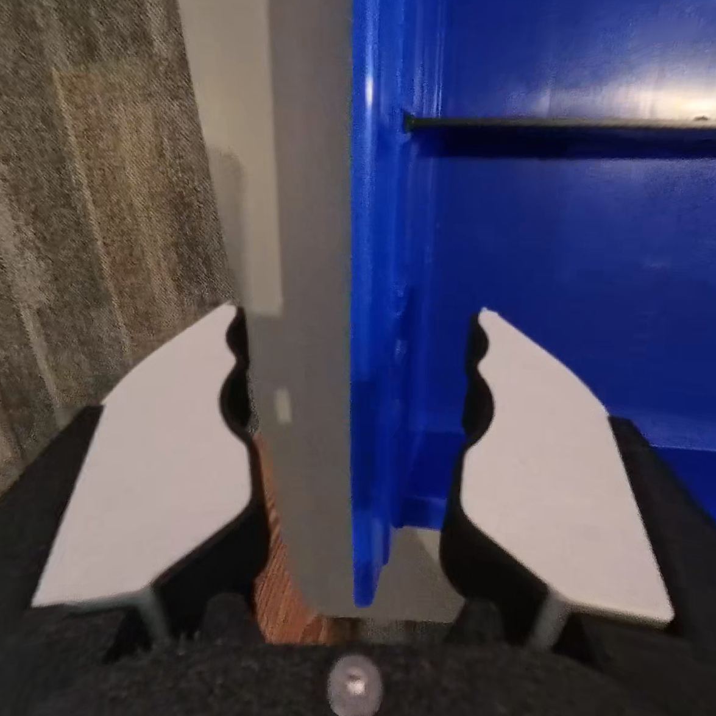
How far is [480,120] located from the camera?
0.503 ft

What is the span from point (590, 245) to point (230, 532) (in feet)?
0.588

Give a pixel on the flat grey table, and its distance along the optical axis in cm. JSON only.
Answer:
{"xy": [308, 207], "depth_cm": 20.5}

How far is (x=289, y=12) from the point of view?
0.178 metres

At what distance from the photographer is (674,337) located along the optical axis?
0.661 feet

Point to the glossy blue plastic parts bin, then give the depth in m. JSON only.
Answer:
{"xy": [662, 17], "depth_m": 0.161}

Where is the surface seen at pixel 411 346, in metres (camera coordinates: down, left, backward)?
(-0.005, -0.022, -0.200)

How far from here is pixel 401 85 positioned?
0.383ft

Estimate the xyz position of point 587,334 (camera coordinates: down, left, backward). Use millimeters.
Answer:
(-10, -98, -207)

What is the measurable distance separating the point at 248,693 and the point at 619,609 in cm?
4.5

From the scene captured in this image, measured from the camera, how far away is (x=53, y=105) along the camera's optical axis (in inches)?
37.35

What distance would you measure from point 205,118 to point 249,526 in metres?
0.183

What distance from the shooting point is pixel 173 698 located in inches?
1.92

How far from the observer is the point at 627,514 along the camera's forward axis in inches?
2.86

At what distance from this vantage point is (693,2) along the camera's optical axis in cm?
15.8

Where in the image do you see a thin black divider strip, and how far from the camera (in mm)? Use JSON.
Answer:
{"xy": [662, 126], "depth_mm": 150}
